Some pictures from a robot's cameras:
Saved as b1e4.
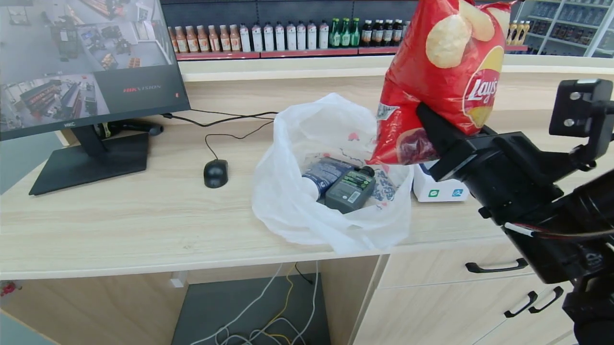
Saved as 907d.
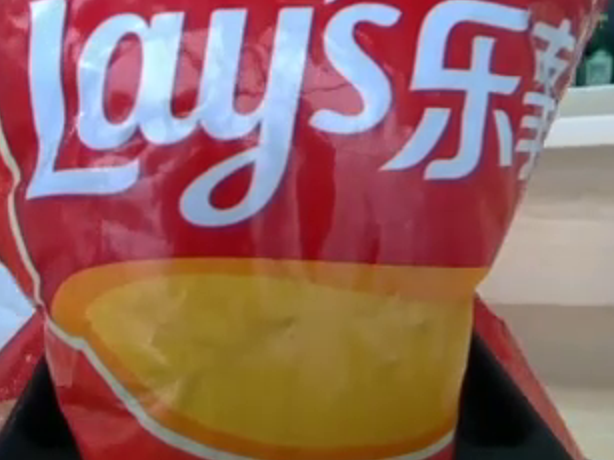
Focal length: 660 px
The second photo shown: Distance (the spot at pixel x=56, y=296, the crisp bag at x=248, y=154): 2.3 cm
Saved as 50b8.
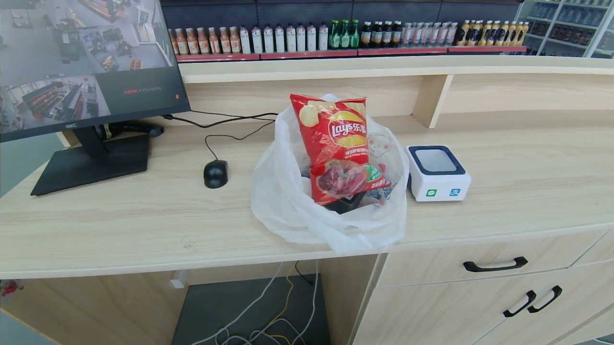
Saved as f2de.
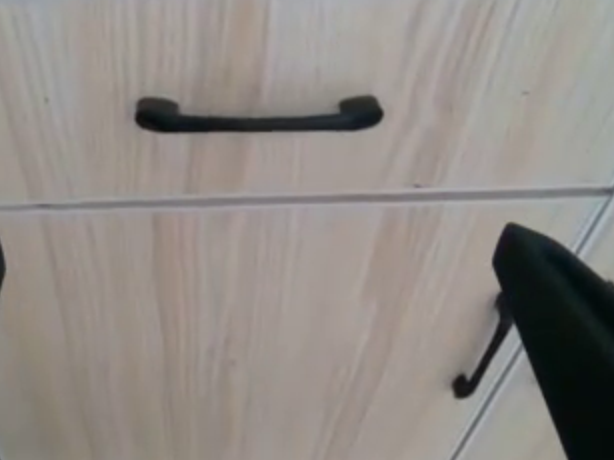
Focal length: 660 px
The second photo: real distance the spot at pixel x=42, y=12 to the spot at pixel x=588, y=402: 44.2 cm
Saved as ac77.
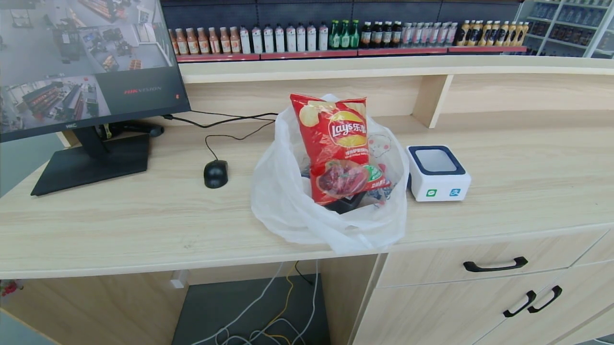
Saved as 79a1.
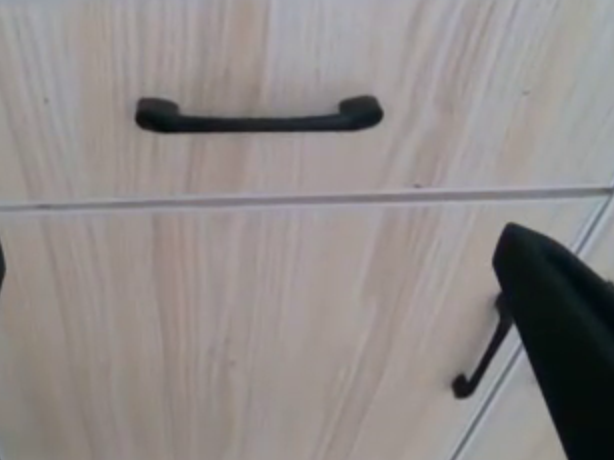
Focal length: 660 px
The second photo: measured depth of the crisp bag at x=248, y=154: 5.7 cm
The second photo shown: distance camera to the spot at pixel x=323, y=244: 6.1 cm
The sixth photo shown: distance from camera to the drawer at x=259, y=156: 37.4 cm
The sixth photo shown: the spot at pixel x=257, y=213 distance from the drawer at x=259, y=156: 4.5 cm
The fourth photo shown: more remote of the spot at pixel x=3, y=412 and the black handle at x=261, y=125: The spot at pixel x=3, y=412
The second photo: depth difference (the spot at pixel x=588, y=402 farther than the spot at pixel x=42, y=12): 37.6 cm
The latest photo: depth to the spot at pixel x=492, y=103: 38.0 cm
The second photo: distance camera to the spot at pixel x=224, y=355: 6.1 cm
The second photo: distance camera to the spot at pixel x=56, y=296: 6.1 cm
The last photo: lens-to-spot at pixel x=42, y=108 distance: 32.3 cm
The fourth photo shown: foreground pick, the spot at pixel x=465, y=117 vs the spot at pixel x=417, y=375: The spot at pixel x=465, y=117
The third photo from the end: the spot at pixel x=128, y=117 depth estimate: 33.7 cm
